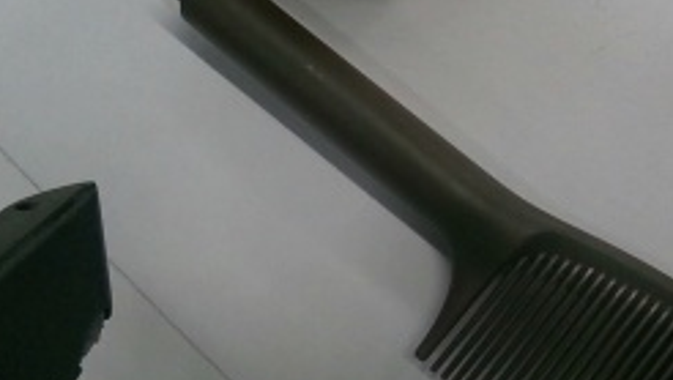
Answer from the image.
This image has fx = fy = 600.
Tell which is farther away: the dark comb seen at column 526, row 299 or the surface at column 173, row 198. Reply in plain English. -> The surface at column 173, row 198 is further.
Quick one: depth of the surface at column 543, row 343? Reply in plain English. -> I'd estimate 138 millimeters.
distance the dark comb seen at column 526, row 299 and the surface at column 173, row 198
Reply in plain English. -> It's about 94 millimeters.
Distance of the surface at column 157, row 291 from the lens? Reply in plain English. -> I'd say 156 millimeters.
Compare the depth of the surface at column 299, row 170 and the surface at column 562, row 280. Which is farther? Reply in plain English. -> My answer is the surface at column 299, row 170.
